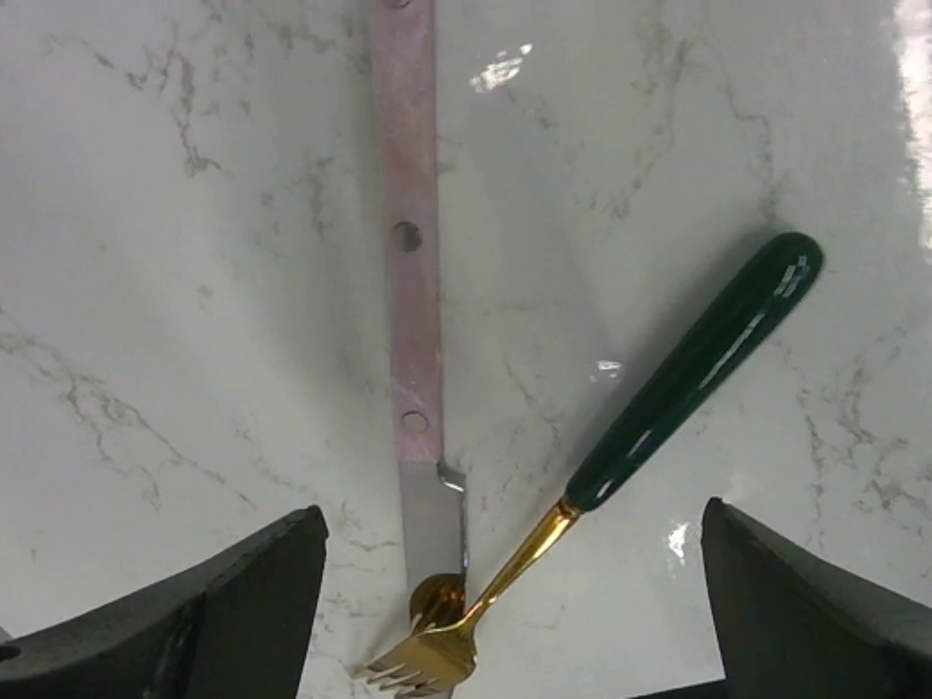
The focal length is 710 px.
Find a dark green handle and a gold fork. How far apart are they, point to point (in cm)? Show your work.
Dark green handle: pixel (778, 276), depth ≈ 14.6 cm
Gold fork: pixel (431, 662), depth ≈ 20.8 cm
Gap in the image plane ≈ 12.8 cm
Depth gap = 20.8 − 14.6 = 6.2 cm
Straight-line distance = √(gap in the image plane² + depth gap²) = √(12.8² + 6.2²) = 14.2 cm
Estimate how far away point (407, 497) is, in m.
0.196
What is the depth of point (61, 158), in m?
0.157
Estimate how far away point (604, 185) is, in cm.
15.0
